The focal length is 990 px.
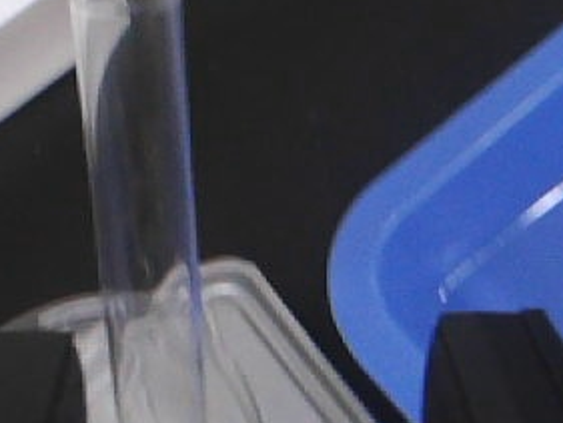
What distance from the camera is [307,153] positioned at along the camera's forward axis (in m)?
0.325

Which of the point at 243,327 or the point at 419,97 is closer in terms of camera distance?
the point at 243,327

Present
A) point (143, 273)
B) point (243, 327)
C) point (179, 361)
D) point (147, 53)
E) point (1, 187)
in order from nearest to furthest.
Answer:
point (147, 53) < point (143, 273) < point (179, 361) < point (243, 327) < point (1, 187)

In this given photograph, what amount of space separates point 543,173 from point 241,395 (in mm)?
107

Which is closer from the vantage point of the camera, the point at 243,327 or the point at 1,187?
the point at 243,327

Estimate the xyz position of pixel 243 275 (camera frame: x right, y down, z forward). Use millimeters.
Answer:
(-12, 20, 302)

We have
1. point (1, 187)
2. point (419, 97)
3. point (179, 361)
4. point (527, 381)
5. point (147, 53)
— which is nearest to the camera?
point (527, 381)

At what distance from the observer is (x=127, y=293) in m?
0.170

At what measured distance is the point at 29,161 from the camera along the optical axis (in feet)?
1.180

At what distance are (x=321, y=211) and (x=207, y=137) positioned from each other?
5.4cm

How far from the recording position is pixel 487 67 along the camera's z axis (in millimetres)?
322

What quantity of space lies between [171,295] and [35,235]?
0.176 meters

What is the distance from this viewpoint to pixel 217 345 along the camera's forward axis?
0.294m

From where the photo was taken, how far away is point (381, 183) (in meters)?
0.273

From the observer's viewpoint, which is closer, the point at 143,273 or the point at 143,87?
the point at 143,87

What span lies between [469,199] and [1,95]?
7.27 inches

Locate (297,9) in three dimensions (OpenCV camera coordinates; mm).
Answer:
(6, -75, 361)

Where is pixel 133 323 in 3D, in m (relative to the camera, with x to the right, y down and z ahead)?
(-0.029, 0.022, 0.192)

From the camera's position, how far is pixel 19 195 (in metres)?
0.353

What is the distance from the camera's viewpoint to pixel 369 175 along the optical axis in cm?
31.3

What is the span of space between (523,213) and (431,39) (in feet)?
0.261

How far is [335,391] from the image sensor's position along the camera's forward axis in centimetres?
27.2
